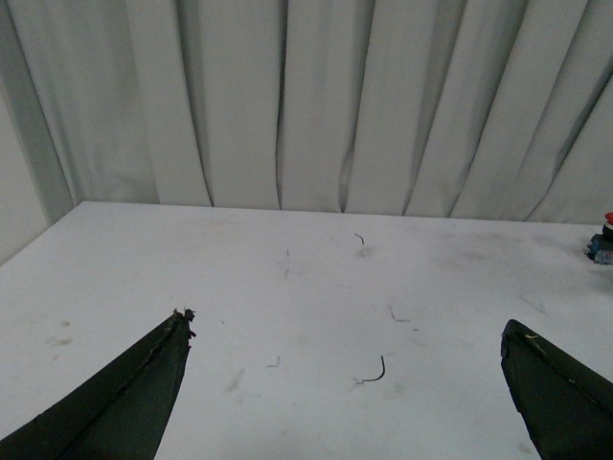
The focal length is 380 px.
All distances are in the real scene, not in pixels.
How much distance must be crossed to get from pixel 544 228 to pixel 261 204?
0.520 meters

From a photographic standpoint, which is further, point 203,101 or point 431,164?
point 431,164

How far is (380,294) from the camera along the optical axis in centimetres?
51.9

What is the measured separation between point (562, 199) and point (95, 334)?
758 millimetres

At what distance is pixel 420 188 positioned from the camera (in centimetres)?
66.7

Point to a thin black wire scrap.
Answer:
[382, 371]

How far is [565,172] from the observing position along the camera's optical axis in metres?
0.636

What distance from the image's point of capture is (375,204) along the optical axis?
69.3cm

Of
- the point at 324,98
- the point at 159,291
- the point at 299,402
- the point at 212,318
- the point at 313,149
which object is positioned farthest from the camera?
the point at 313,149

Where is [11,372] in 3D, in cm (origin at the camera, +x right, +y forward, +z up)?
(-30.3, 38.8, -14.1)

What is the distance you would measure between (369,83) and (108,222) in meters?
0.484

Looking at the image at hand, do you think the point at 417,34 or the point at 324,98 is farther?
the point at 324,98

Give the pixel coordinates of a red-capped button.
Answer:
(604,244)

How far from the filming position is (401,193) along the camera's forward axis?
673 millimetres

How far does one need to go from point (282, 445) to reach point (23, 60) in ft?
2.081

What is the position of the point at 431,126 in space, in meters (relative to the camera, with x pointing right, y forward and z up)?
(0.193, 0.590, 0.168)

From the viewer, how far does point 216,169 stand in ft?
2.143

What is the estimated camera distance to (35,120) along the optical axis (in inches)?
23.20

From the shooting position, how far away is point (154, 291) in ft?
1.661
